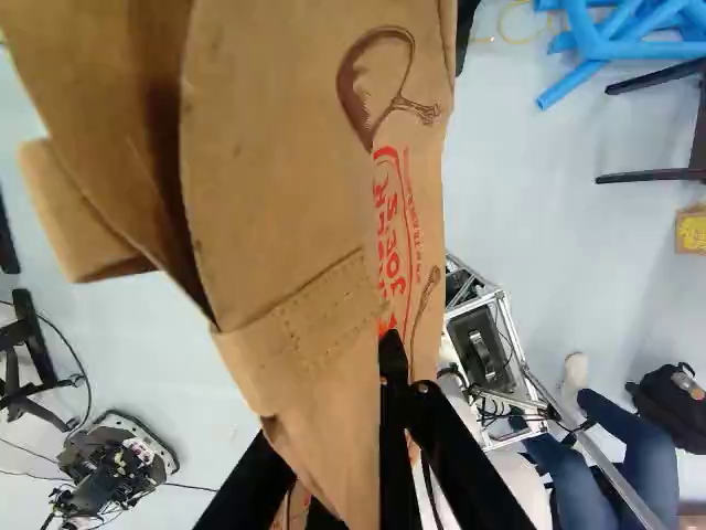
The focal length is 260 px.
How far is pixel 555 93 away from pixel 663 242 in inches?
35.16

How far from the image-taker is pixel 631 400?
148.2 cm

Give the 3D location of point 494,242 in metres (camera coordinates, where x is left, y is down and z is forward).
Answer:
(-0.597, -0.152, 1.207)

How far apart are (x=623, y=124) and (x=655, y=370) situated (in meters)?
1.318

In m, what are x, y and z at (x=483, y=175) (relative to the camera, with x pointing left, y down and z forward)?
(-0.506, -0.426, 1.117)

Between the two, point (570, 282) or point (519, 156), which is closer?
point (519, 156)

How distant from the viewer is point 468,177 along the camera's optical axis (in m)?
1.120

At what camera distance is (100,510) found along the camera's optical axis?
1308 millimetres

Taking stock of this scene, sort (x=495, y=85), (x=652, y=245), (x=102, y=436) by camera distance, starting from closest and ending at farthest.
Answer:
(x=495, y=85), (x=652, y=245), (x=102, y=436)

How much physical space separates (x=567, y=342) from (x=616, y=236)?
0.563 meters

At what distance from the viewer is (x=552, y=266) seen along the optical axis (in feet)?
4.066

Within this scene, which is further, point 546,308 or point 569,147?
point 546,308

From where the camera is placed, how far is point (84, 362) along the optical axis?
1.435 metres

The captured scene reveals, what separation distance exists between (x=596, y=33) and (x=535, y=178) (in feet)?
1.594

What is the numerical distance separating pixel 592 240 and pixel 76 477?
3035 mm

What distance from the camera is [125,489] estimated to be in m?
1.434

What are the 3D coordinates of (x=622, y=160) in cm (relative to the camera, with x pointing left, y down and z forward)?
(-109.2, -48.6, 109.2)

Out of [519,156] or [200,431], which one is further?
[200,431]

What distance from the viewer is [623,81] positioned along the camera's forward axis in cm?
99.7

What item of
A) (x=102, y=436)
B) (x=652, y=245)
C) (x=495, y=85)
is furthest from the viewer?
(x=102, y=436)

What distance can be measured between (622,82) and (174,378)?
8.109ft

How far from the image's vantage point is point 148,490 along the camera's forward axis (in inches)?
59.20

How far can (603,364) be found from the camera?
55.44 inches
